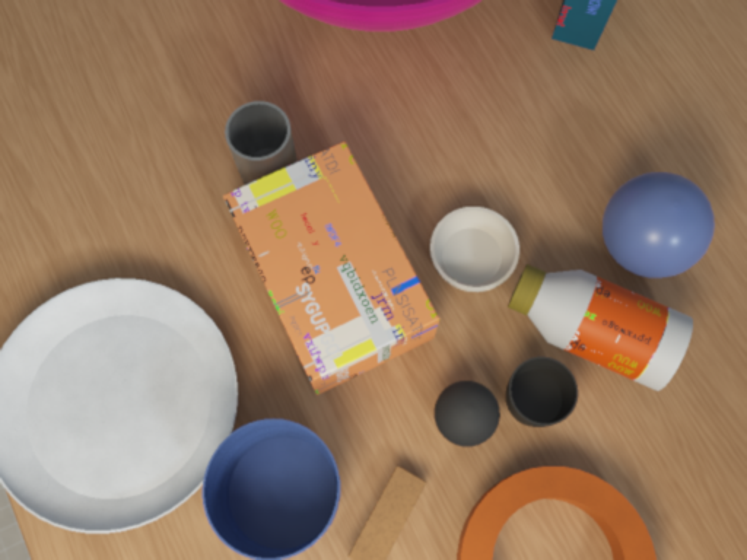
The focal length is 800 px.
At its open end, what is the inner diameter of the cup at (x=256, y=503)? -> 2.8 in
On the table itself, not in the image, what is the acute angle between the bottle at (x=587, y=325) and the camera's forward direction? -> 65 deg
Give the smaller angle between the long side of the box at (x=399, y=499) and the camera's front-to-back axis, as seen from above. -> 30 deg
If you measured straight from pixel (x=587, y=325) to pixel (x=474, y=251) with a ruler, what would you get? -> 3.7 in
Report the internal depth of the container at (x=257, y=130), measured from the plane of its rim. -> 2.4 in
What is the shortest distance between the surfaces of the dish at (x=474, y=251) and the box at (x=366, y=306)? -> 0.8 in
